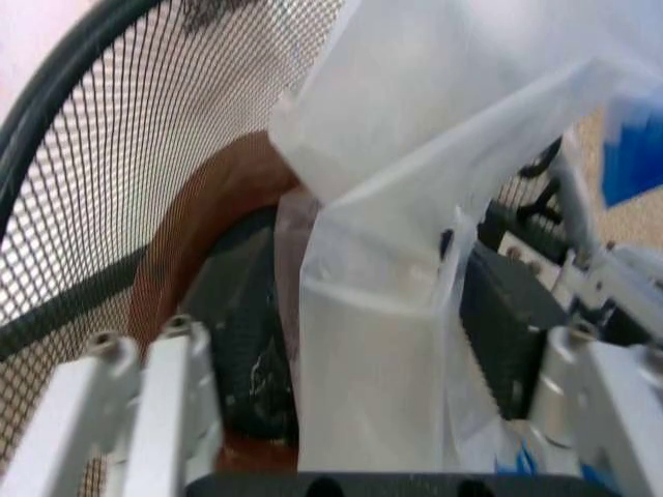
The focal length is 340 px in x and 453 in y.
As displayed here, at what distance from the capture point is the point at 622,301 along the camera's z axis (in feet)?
0.527

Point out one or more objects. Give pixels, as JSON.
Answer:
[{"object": "bin", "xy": [114, 176]}]

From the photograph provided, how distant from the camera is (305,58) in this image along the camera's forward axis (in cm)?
44.8

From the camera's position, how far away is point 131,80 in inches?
13.26

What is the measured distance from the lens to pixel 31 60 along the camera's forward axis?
0.968 feet

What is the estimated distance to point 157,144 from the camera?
406 millimetres

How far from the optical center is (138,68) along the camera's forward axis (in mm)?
333
